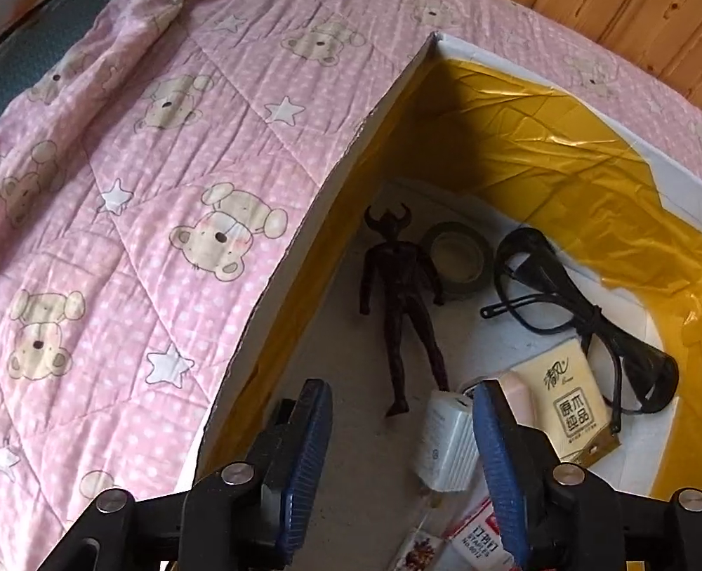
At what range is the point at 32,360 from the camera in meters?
0.205

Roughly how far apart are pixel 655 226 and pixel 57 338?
353 mm

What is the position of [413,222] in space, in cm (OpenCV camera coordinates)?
(3.7, -3.8, 25.8)

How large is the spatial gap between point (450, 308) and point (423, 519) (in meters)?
0.120

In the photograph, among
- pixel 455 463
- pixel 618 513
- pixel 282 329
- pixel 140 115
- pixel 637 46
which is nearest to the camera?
pixel 618 513

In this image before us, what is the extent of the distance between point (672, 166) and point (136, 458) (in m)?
0.310

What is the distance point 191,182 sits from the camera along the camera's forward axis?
10.22 inches

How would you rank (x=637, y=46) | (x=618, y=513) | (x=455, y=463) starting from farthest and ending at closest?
(x=637, y=46)
(x=455, y=463)
(x=618, y=513)

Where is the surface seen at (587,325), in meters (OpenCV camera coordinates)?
(0.143, 0.025, 0.235)

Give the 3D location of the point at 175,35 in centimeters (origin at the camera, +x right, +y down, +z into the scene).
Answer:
(-15.6, -21.0, 30.5)

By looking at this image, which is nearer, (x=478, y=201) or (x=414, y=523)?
(x=414, y=523)

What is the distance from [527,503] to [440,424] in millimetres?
130

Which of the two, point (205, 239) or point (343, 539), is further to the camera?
point (205, 239)

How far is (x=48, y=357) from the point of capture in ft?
0.681

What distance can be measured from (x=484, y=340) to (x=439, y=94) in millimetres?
139

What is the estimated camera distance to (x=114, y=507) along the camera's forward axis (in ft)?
0.224

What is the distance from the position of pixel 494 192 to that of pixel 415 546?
0.202 metres

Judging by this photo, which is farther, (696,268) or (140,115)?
(140,115)

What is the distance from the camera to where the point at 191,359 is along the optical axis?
222 millimetres

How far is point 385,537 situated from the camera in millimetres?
197

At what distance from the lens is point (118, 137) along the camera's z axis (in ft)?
0.871

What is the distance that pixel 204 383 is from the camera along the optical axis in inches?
8.59

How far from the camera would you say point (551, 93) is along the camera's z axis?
168mm
